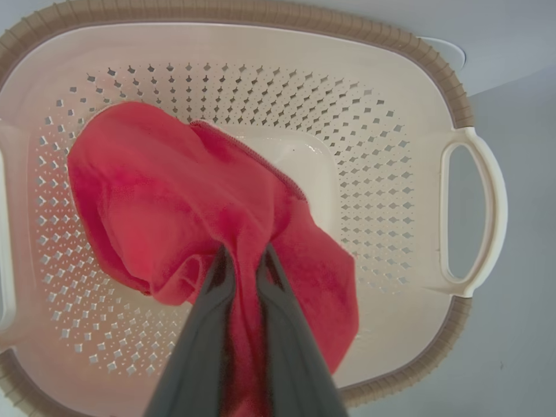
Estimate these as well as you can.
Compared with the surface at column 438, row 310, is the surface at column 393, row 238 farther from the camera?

Yes

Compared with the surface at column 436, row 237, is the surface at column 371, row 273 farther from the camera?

Yes

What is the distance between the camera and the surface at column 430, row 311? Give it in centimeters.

17 cm

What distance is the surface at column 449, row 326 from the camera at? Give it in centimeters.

16 cm

